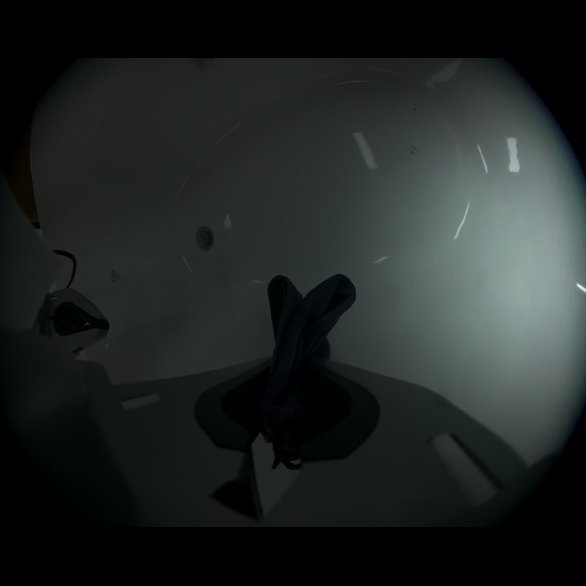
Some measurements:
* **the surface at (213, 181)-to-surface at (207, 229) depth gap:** 2.9 in.
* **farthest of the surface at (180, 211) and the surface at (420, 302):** The surface at (180, 211).
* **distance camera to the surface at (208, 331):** 13.3 in.
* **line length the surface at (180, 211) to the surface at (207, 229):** 4.0 in.
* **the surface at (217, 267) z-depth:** 14.8 in.
